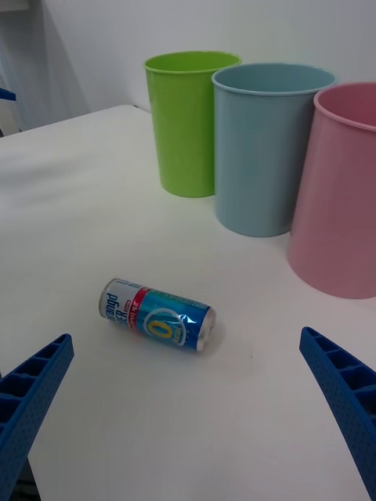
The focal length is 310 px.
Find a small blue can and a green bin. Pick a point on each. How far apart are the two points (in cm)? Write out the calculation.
Small blue can: pixel (157, 314), depth ≈ 34.6 cm
Green bin: pixel (188, 117), depth ≈ 49.4 cm
Difference across the image ≈ 28.9 cm
Depth difference = 49.4 - 34.6 = 14.8 cm
Distance = sqrt(difference across the image^2 + depth difference^2) = sqrt(28.9^2 + 14.8^2) = 32.5 cm
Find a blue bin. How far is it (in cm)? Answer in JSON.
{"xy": [265, 145], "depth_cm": 39.7}
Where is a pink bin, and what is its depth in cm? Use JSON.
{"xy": [340, 188], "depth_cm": 32.0}
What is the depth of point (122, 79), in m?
1.035
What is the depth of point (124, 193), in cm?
62.3
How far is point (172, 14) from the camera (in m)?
0.733
